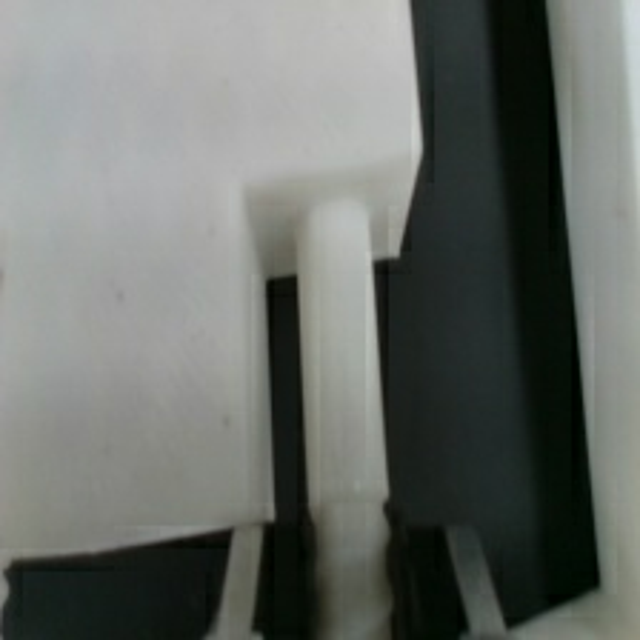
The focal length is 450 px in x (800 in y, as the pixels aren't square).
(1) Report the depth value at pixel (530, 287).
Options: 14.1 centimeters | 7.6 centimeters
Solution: 14.1 centimeters
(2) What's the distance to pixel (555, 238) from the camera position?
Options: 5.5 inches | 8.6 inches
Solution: 5.5 inches
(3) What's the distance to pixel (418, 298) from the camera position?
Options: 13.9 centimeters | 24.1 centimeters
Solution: 13.9 centimeters
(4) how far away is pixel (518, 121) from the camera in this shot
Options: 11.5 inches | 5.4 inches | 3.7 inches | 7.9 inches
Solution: 5.4 inches
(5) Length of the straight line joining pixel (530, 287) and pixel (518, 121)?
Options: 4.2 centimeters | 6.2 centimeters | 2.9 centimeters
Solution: 2.9 centimeters
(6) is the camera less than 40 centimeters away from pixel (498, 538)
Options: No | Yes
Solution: Yes
